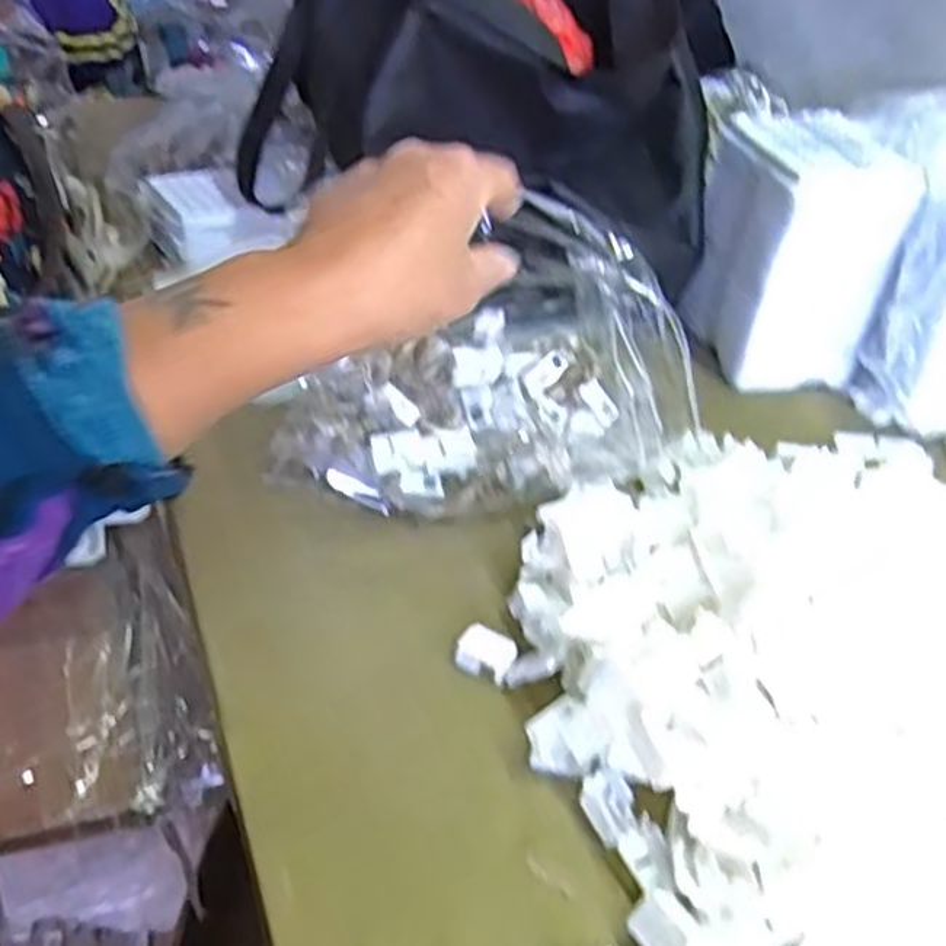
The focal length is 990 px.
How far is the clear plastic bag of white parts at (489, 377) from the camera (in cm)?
54.8
